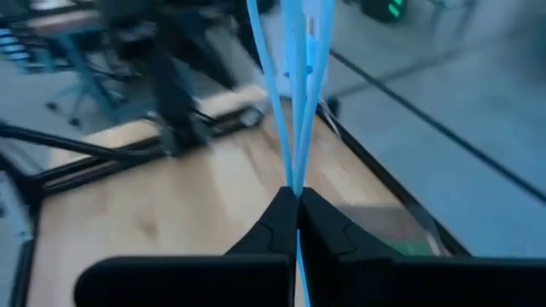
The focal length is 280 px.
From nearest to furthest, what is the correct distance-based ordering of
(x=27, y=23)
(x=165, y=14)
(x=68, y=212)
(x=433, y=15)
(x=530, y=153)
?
1. (x=165, y=14)
2. (x=68, y=212)
3. (x=27, y=23)
4. (x=530, y=153)
5. (x=433, y=15)

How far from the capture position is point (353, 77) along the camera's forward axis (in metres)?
2.474

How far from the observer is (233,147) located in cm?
72.1

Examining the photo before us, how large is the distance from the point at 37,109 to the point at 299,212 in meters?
2.974

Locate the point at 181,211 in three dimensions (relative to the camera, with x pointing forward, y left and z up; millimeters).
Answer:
(595, 196, -130)

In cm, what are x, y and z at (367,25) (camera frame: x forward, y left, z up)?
(322.3, -111.8, 148.7)

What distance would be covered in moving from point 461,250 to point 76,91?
2.884 metres

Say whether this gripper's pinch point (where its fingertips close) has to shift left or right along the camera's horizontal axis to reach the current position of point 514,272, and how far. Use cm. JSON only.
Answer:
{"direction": "right", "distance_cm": 2.0}

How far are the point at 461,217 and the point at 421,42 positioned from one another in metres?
2.121

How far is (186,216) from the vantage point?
58.7cm

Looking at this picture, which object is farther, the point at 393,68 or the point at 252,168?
the point at 393,68

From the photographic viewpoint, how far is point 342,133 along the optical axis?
717 millimetres

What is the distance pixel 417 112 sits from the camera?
81.65 inches

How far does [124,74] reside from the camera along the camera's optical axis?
2.338 metres

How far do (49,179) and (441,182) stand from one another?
71.15 inches

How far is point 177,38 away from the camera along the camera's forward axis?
0.243 metres

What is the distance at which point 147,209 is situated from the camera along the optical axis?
0.603 m

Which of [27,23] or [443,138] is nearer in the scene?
[27,23]

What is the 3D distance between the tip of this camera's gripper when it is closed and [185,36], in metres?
0.196

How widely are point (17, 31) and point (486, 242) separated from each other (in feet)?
8.774

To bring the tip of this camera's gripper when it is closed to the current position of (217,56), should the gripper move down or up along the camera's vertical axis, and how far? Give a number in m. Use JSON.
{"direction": "up", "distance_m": 0.104}

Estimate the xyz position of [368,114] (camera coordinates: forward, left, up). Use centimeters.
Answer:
(208.9, -73.4, 28.0)

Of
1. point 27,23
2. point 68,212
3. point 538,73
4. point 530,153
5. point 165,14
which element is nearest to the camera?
point 165,14

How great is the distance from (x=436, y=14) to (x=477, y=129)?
2.079 meters

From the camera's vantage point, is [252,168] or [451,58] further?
[451,58]

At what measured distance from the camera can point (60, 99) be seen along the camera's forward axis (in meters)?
2.359

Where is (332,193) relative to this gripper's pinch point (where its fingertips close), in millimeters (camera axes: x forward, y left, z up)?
(496, -121, -72)
